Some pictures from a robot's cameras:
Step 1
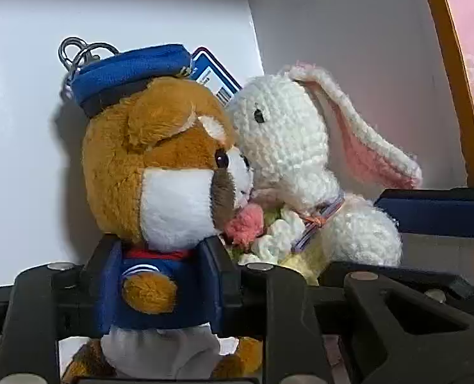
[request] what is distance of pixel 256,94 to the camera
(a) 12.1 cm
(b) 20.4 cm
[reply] b
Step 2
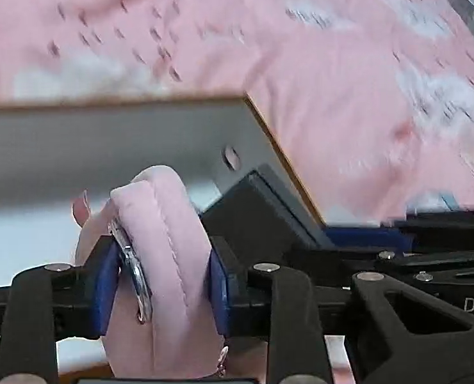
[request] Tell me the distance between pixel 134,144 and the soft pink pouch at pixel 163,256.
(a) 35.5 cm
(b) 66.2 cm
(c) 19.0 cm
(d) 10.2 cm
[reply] a
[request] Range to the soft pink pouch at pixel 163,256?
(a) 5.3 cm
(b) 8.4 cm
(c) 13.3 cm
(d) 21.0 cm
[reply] c
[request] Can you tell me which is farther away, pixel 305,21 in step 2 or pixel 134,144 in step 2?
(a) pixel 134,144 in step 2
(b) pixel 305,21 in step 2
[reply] b
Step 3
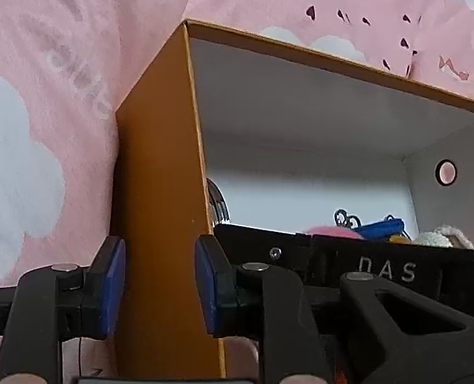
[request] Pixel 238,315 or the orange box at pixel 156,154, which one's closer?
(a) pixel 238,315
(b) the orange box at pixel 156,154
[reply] a
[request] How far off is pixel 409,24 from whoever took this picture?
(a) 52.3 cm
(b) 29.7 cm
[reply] a
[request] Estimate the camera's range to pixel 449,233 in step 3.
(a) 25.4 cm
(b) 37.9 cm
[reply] b
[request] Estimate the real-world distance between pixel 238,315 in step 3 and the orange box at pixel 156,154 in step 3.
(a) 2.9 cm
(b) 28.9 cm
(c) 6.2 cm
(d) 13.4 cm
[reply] d
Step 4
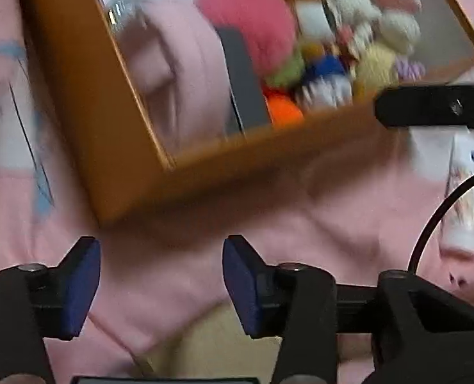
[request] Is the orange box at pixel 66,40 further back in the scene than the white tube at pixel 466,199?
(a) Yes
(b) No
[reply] b
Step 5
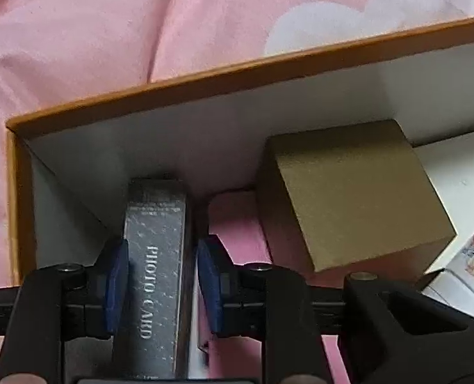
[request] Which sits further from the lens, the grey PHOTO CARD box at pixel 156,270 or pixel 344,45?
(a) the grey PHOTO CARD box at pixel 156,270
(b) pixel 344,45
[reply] a
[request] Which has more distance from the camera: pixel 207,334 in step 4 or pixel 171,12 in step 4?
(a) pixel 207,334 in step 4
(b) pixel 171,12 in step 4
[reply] a
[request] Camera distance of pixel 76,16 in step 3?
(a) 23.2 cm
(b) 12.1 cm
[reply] a
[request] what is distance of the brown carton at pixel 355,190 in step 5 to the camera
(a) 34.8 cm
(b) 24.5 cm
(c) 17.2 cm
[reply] c
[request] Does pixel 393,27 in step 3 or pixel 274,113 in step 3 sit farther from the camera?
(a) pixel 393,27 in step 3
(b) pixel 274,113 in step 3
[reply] a
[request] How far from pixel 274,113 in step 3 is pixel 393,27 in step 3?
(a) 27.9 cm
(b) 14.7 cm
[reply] a
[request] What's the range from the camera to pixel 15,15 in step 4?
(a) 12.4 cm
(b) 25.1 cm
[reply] b
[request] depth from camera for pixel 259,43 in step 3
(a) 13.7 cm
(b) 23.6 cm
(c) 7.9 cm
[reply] b
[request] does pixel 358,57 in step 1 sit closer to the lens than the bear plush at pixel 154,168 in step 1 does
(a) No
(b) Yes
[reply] a
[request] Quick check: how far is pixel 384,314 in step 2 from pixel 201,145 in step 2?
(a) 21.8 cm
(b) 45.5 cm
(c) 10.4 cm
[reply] b
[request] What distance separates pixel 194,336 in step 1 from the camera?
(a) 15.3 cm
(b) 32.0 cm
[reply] a
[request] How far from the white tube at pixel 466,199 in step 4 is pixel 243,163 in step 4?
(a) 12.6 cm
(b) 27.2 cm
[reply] b
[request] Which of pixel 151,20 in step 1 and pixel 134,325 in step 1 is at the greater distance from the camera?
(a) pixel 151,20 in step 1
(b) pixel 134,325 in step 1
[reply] a
